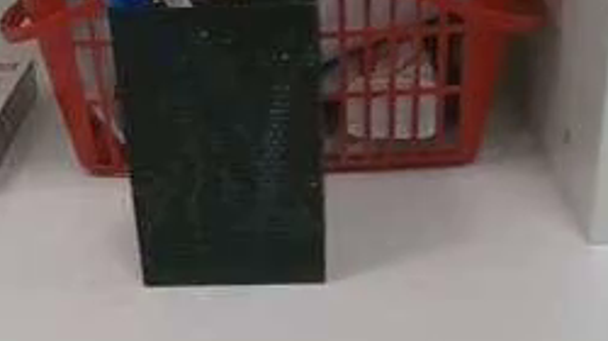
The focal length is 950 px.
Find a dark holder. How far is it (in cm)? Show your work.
Location: (217, 74)
Edge pixels: (124, 128), (318, 120)
Apparent span = sqrt((318 - 124)**2 + (128 - 120)**2) = 194 px
True span ~ 7.0 cm
Depth = focal length * true span / apparent span = 950 * 7.0 / 194 = 34.3 cm
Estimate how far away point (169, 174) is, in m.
0.349
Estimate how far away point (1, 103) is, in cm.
50.3
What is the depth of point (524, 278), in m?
0.363
